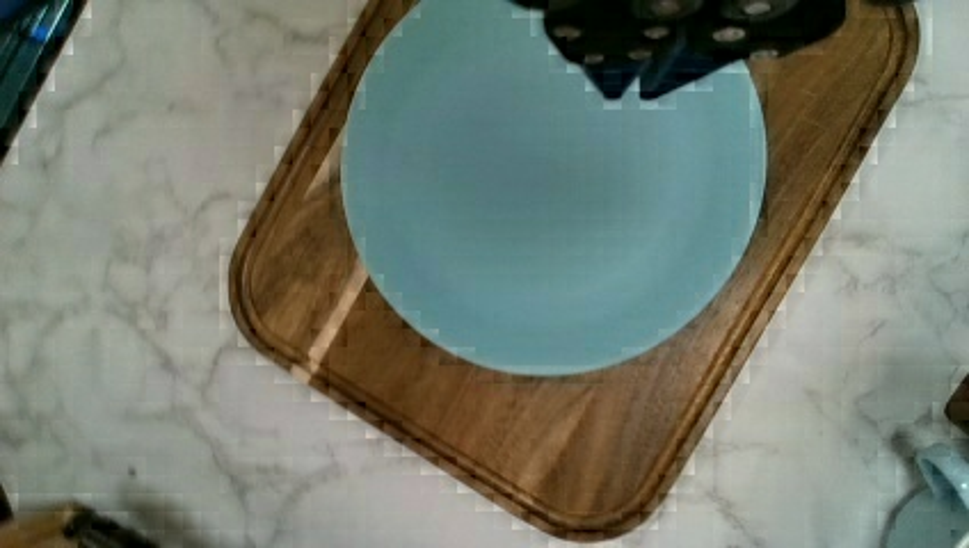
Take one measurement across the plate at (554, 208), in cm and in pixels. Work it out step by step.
Real size ≈ 24.8 cm
Edges: (346, 143), (743, 250)
Size in the image = √((743 - 346)² + (250 - 143)²) = 411 px
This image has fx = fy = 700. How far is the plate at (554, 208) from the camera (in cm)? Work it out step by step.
Distance from the camera = focal length × real size / size in the image = 700 × 24.8 / 411 = 42.2 cm
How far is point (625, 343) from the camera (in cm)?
41.2
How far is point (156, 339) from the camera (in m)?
0.493
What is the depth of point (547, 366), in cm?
41.7
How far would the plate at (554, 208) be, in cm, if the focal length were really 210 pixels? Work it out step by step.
Distance from the camera = focal length × real size / size in the image = 210 × 24.8 / 411 = 12.7 cm
